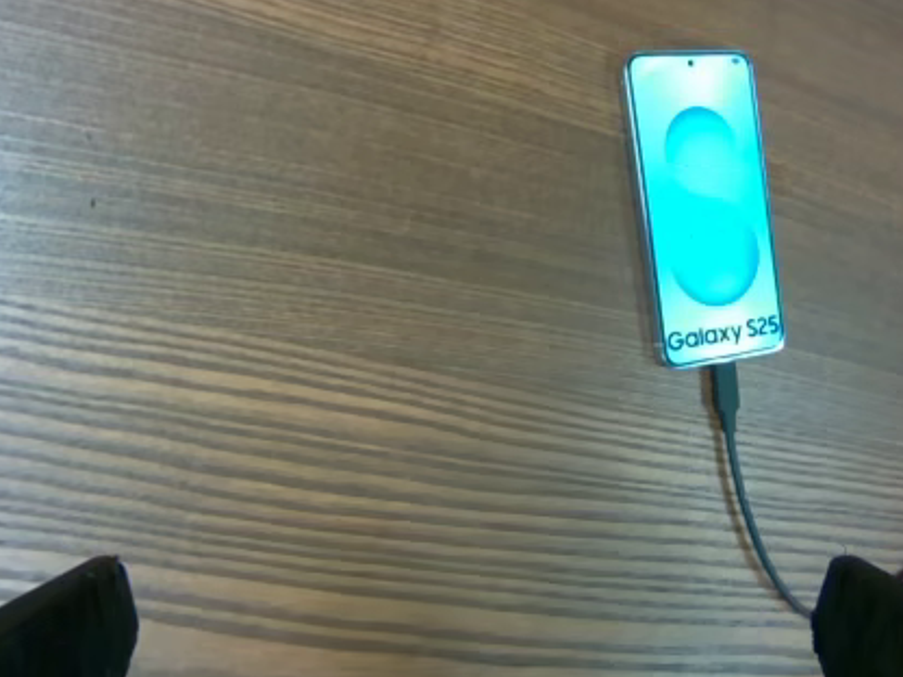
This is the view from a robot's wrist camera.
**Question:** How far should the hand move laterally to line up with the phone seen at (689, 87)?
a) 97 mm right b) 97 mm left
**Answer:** a)

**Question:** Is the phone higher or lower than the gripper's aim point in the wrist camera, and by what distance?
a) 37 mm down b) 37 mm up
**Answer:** b)

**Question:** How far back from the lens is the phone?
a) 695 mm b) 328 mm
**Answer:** b)

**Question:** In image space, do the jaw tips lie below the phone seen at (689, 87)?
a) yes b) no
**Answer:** a)

